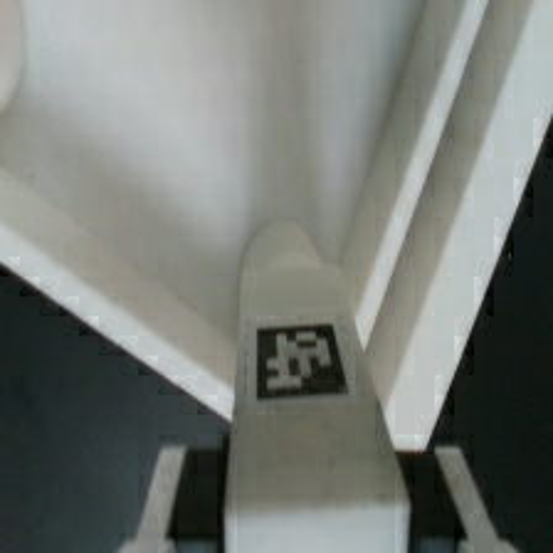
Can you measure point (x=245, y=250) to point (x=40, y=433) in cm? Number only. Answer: 8.9
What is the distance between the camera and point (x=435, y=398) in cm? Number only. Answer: 14.5
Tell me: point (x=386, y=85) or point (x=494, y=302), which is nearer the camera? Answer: point (x=386, y=85)
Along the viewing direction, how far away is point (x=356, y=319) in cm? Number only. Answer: 14.0
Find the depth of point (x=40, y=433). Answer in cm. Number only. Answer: 15.3
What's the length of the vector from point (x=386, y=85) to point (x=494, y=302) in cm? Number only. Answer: 7.8
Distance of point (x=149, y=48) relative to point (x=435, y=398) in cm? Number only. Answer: 12.4
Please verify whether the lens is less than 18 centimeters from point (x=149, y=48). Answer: Yes.
